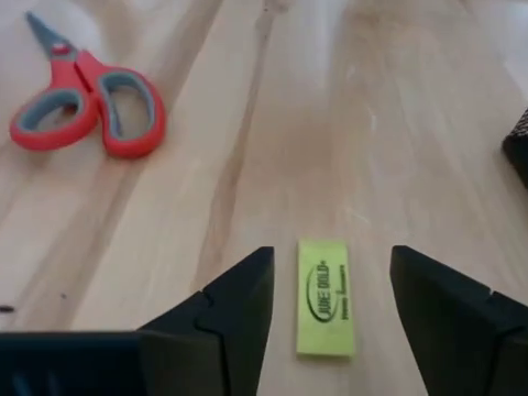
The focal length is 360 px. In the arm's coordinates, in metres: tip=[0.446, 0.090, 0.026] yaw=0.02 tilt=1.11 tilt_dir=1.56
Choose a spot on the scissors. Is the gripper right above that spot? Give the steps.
Scissors: pixel (81, 87)
Spot straight below the gripper: (322, 305)
Error right in the image ≈ -0.130 m
Error up in the image ≈ 0.117 m
Image right, in the arm's axes = (cos(yaw), sin(yaw)) = (cos(0.02), sin(0.02)) = (1.000, 0.020)
Image up, in the arm's axes = (-sin(yaw), cos(yaw)) = (-0.020, 1.000)
Move = error right * image right + error up * image up = -0.130 * (1.000, 0.020) + 0.117 * (-0.020, 1.000) = (-0.132, 0.114) m
Goal = tip + move = (0.446, 0.090) + (-0.132, 0.114) = (0.314, 0.204) m
Distance to move = sqrt((-0.132)^2 + 0.114^2) = 0.174 m
Lined up (within 0.02 m)? 0.174 >= 0.02, so no
